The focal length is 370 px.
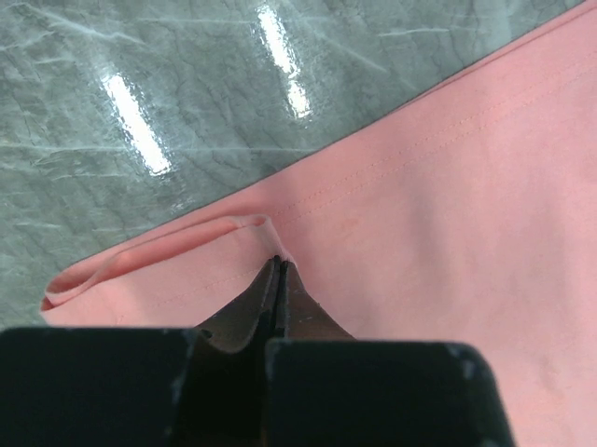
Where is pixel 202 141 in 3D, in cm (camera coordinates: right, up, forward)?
(-4.1, 3.7, 16.0)

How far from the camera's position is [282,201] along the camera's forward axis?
0.565 ft

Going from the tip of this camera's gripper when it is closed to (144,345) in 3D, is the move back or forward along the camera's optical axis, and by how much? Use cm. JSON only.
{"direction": "back", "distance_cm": 11.6}

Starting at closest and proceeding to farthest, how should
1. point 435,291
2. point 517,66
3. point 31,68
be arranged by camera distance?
point 31,68
point 517,66
point 435,291

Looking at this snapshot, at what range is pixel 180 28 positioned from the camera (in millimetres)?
145

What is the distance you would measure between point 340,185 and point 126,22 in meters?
0.11

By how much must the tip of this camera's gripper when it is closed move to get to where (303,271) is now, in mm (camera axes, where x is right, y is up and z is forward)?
(9, -5, 36)

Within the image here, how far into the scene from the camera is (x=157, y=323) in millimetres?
178

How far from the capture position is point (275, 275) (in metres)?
0.12

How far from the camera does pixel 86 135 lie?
0.15 m

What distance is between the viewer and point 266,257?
17.3 cm

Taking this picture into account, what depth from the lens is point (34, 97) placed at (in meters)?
0.15

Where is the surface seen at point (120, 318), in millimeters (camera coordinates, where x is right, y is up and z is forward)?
(-86, -45, 176)

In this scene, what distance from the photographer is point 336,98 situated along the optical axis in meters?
0.16

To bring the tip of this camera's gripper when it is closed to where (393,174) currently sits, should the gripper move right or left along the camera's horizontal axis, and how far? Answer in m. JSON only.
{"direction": "right", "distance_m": 0.052}

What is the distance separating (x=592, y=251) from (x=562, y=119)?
0.08 metres

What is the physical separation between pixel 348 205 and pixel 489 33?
9.7 centimetres

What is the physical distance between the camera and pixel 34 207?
0.530 ft

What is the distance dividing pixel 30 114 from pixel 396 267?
7.13 inches

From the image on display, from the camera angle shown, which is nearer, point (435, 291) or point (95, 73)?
point (95, 73)

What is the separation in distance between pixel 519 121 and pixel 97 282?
0.21 metres

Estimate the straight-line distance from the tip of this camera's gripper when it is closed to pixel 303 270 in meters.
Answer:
0.04

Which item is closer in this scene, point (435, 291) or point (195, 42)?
point (195, 42)

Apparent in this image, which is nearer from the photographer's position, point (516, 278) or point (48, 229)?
point (48, 229)

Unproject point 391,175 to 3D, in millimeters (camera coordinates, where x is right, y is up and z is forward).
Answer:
(45, 24, 174)

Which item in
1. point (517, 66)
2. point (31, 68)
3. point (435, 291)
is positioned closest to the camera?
point (31, 68)
